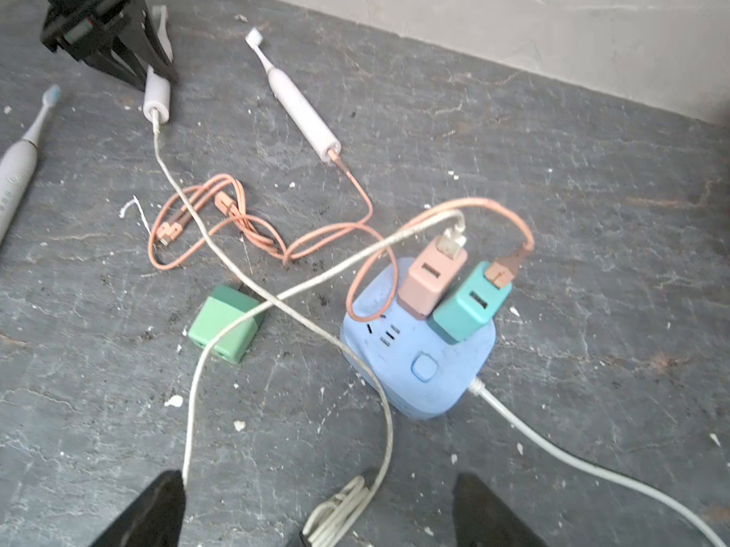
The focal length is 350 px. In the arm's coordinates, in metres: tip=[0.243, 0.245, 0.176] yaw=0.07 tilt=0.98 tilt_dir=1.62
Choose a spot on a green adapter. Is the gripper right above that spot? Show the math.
Green adapter: pixel (228, 302)
Going straight down, the gripper lands at: (315, 497)
Offset right in the image ≈ -0.070 m
Offset up in the image ≈ 0.120 m
Image right, in the arm's axes = (cos(yaw), sin(yaw)) = (cos(0.07), sin(0.07)) = (0.998, 0.070)
Image up, in the arm's axes = (-sin(yaw), cos(yaw)) = (-0.070, 0.998)
Move = offset right · image right + offset up · image up = -0.070 · (0.998, 0.070) + 0.120 · (-0.070, 0.998) = (-0.078, 0.115) m
Goal = tip + move = (0.243, 0.245) + (-0.078, 0.115) = (0.165, 0.360) m
Length of the move = √((-0.078)² + 0.115²) = 0.139 m
Lined up (within 0.02 m)? 0.139 ≥ 0.02, so no
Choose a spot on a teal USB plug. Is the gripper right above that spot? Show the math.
Teal USB plug: pixel (469, 306)
Going straight down, the gripper lands at: (315, 497)
Offset right in the image ≈ 0.091 m
Offset up in the image ≈ 0.095 m
Image right, in the arm's axes = (cos(yaw), sin(yaw)) = (cos(0.07), sin(0.07)) = (0.998, 0.070)
Image up, in the arm's axes = (-sin(yaw), cos(yaw)) = (-0.070, 0.998)
Move = offset right · image right + offset up · image up = 0.091 · (0.998, 0.070) + 0.095 · (-0.070, 0.998) = (0.084, 0.101) m
Goal = tip + move = (0.243, 0.245) + (0.084, 0.101) = (0.327, 0.346) m
Length of the move = √(0.084² + 0.101²) = 0.131 m
Lined up (within 0.02 m)? 0.131 ≥ 0.02, so no
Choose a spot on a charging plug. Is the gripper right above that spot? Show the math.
Charging plug: pixel (434, 269)
Going straight down, the gripper lands at: (315, 497)
Offset right in the image ≈ 0.074 m
Offset up in the image ≈ 0.121 m
Image right, in the arm's axes = (cos(yaw), sin(yaw)) = (cos(0.07), sin(0.07)) = (0.998, 0.070)
Image up, in the arm's axes = (-sin(yaw), cos(yaw)) = (-0.070, 0.998)
Move = offset right · image right + offset up · image up = 0.074 · (0.998, 0.070) + 0.121 · (-0.070, 0.998) = (0.065, 0.126) m
Goal = tip + move = (0.243, 0.245) + (0.065, 0.126) = (0.308, 0.371) m
Length of the move = √(0.065² + 0.126²) = 0.142 m
Lined up (within 0.02 m)? 0.142 ≥ 0.02, so no
